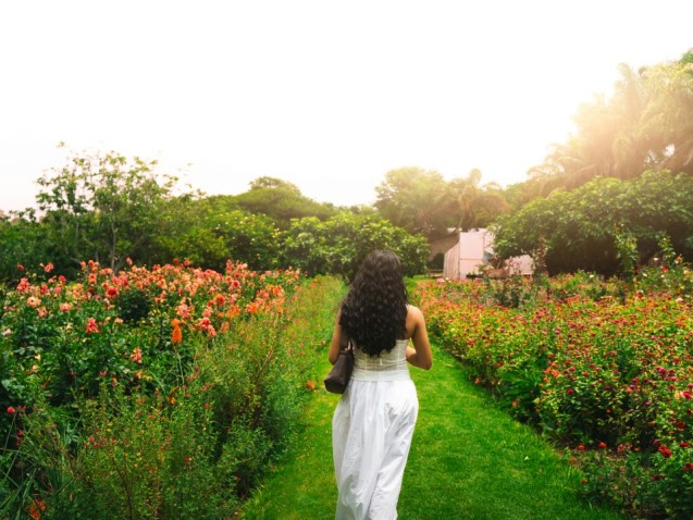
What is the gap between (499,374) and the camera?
249 inches

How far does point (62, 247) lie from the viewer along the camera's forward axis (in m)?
21.6

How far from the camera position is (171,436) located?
312 cm

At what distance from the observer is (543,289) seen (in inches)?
474

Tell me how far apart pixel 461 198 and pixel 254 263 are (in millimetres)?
29349

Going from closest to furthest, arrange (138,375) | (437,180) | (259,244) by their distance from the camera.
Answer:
(138,375) < (259,244) < (437,180)

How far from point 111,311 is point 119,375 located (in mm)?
1423

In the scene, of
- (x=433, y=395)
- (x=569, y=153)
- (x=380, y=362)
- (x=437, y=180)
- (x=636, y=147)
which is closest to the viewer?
(x=380, y=362)

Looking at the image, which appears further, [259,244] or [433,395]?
[259,244]

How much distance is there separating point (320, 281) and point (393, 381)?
13190 mm

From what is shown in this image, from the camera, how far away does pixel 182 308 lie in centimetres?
504

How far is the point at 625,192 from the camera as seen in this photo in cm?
2128

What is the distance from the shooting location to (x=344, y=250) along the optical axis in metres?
20.4

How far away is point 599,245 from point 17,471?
890 inches

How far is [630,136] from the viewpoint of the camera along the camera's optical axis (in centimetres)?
3084

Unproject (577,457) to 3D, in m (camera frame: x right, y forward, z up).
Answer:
(1.92, 4.70, -1.64)

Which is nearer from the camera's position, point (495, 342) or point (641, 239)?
point (495, 342)

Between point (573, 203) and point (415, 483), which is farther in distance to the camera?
point (573, 203)

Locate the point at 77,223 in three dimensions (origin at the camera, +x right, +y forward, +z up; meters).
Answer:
(-9.65, 20.95, 1.31)

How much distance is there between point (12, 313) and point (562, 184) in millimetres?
35166

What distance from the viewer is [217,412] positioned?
4.32 meters

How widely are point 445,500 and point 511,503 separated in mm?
477

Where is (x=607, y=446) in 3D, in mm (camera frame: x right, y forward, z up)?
(2251, 4864, -1608)
